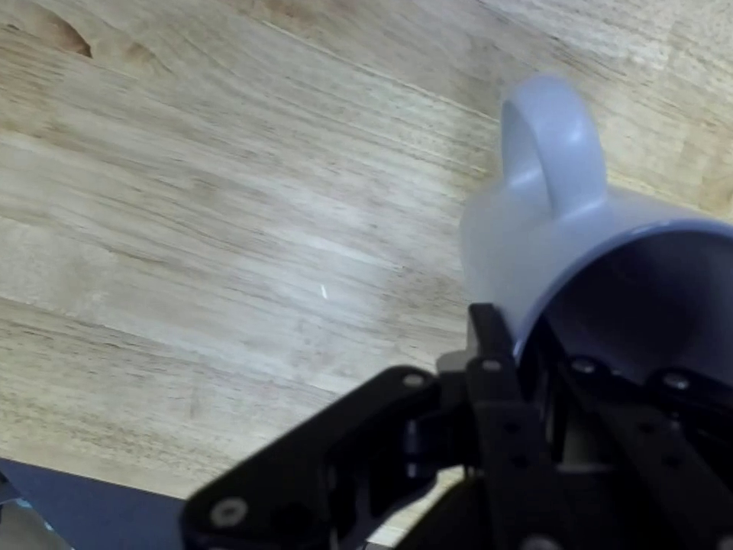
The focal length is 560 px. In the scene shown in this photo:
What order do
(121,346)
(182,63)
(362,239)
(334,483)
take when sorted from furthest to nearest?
(121,346) → (362,239) → (182,63) → (334,483)

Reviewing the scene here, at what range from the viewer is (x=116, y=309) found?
14.12 inches

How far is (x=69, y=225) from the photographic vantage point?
0.34 m

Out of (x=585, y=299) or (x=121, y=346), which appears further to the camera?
(x=121, y=346)

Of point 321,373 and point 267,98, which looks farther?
point 321,373

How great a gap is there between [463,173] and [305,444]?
253mm

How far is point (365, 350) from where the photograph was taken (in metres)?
0.37

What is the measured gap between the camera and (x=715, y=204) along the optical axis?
0.34m

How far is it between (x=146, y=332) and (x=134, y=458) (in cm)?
10.2

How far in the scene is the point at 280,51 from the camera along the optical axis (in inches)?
11.89

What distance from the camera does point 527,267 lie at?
6.02 inches

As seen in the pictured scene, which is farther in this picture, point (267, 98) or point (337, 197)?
point (337, 197)

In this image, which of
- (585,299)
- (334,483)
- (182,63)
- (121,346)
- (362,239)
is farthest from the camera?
(121,346)

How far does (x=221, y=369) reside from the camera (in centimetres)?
37.6

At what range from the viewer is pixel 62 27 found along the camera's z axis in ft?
0.97

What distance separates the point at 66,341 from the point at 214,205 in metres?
0.13

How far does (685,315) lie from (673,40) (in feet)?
0.63

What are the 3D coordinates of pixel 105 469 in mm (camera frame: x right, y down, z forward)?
(-181, 136, 406)

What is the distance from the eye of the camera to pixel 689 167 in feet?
1.07

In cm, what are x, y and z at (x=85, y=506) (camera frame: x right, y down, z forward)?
(-34.1, 28.2, 70.8)

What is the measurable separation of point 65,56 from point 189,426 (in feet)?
0.78

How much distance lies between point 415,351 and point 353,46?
0.19 m

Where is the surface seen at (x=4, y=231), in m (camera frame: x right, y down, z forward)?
(-0.207, -0.025, 0.338)
